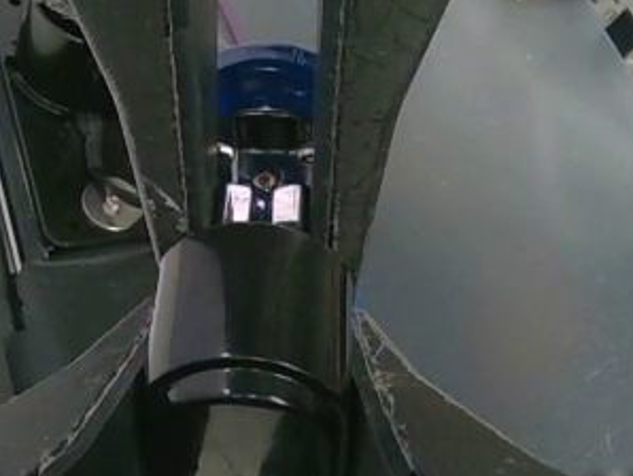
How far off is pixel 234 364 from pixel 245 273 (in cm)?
1.3

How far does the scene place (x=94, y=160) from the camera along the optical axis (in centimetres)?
40.8

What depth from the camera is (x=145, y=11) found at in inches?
3.62

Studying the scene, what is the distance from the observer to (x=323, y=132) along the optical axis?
0.350 feet

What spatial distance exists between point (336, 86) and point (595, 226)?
19.91 inches

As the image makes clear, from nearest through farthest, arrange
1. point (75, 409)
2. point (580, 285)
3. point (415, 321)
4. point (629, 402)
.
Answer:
1. point (75, 409)
2. point (415, 321)
3. point (629, 402)
4. point (580, 285)

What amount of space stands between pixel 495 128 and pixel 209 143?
0.49m

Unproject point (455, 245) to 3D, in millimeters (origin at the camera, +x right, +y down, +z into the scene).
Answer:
(83, 4, 507)

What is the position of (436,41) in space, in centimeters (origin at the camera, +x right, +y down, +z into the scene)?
(8.5, -14.0, 59.7)

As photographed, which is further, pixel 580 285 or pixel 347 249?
pixel 580 285

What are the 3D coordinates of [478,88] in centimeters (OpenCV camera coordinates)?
(11.4, -10.5, 59.1)

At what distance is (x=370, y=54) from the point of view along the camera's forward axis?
9.6 centimetres

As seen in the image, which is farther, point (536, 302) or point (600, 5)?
point (600, 5)

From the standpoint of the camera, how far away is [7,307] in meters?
0.37

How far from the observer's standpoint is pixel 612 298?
54.1 cm

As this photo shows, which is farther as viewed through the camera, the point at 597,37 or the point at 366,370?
the point at 597,37

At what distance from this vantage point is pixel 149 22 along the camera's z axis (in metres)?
0.09

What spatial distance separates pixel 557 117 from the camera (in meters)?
0.61

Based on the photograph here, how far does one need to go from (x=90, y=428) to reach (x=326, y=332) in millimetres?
32

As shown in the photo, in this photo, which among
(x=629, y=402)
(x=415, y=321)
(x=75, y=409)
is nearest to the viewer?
(x=75, y=409)

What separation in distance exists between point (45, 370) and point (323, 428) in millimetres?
298

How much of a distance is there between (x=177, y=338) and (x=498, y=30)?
579mm

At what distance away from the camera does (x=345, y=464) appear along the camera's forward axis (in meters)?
0.08
